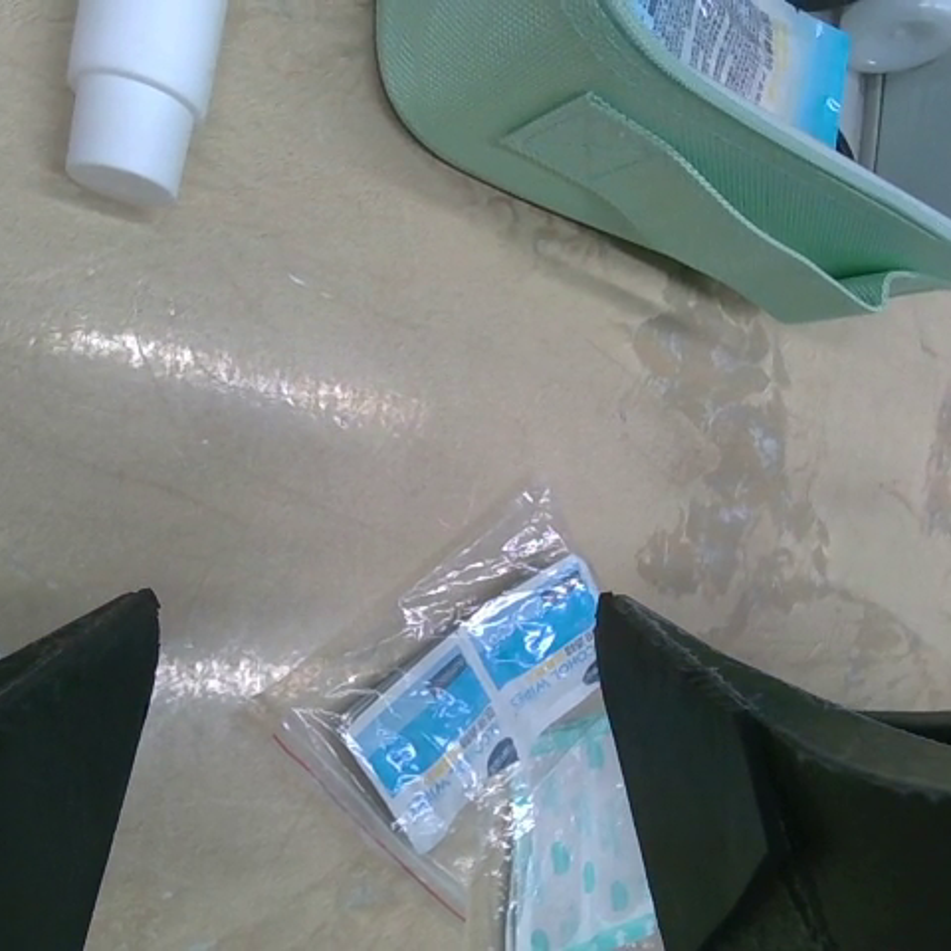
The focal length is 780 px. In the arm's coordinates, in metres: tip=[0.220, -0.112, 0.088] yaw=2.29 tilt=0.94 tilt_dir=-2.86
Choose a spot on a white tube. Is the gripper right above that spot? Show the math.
White tube: pixel (143, 90)
Spot straight below the gripper: (243, 563)
Offset right in the picture ≈ -0.034 m
Offset up in the picture ≈ 0.110 m
Picture right, in the arm's axes = (cos(yaw), sin(yaw)) = (cos(2.29), sin(2.29)) = (-0.659, 0.752)
Picture up, in the arm's axes = (-sin(yaw), cos(yaw)) = (-0.752, -0.659)
Move = offset right * picture right + offset up * picture up = -0.034 * (-0.659, 0.752) + 0.110 * (-0.752, -0.659) = (-0.060, -0.098) m
New position = tip + move = (0.220, -0.112) + (-0.060, -0.098) = (0.160, -0.210) m
Length of the move = sqrt((-0.060)^2 + (-0.098)^2) = 0.115 m
Lined up (within 0.02 m)? 0.115 >= 0.02, so no
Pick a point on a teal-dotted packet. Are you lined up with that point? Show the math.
Teal-dotted packet: pixel (573, 862)
Spot straight below the gripper: (243, 563)
Offset right in the picture ≈ 0.120 m
Offset up in the picture ≈ -0.115 m
Picture right, in the arm's axes = (cos(yaw), sin(yaw)) = (cos(2.29), sin(2.29)) = (-0.659, 0.752)
Picture up, in the arm's axes = (-sin(yaw), cos(yaw)) = (-0.752, -0.659)
Move = offset right * picture right + offset up * picture up = 0.120 * (-0.659, 0.752) + (-0.115) * (-0.752, -0.659) = (0.007, 0.166) m
New position = tip + move = (0.220, -0.112) + (0.007, 0.166) = (0.227, 0.054) m
Length of the move = sqrt(0.007^2 + 0.166^2) = 0.166 m
Lined up (within 0.02 m)? 0.166 >= 0.02, so no
